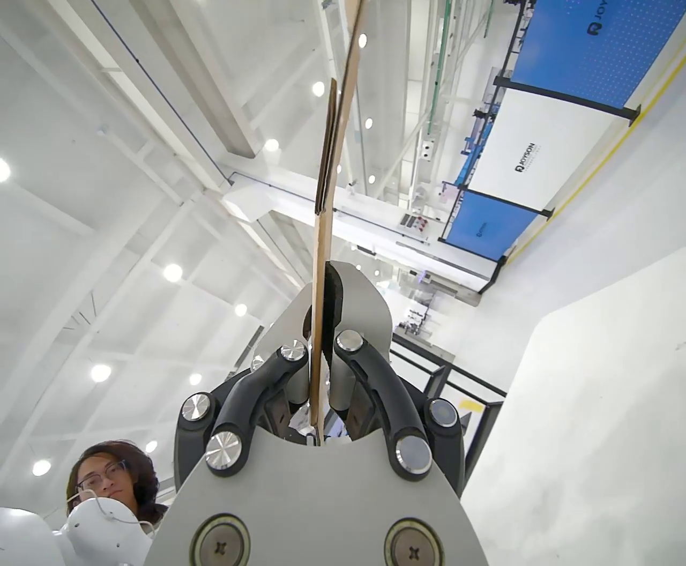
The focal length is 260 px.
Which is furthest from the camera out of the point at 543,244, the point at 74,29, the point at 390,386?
the point at 543,244

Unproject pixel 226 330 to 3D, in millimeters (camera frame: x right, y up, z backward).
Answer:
(-1695, -968, -4325)

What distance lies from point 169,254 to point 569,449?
372.0 centimetres

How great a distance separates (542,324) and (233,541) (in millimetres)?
704

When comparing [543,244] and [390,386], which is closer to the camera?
[390,386]

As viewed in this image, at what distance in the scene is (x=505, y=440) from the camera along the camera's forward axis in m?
0.456

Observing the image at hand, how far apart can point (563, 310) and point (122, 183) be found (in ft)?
11.176

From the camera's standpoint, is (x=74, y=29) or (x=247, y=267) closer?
(x=74, y=29)

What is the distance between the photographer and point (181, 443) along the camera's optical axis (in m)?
0.064

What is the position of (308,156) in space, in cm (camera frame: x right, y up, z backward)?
(-33.4, 190.9, -424.8)

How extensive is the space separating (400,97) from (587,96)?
3586 mm

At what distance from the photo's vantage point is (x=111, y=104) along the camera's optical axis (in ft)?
7.431

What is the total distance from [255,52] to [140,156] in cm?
178.1

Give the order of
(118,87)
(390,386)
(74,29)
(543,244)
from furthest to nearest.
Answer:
(543,244) > (118,87) > (74,29) > (390,386)

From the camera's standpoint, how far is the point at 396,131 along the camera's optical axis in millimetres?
5316

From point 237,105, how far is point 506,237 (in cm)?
377.1

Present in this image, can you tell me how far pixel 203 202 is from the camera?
3.343 metres

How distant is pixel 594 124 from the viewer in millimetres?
2002

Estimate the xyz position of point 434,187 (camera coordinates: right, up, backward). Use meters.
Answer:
(2.227, 1.796, -5.373)

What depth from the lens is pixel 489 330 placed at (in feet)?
10.241

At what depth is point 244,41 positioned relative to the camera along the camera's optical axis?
2783mm

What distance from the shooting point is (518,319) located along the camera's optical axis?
2493 millimetres

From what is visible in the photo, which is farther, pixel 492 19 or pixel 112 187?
pixel 492 19
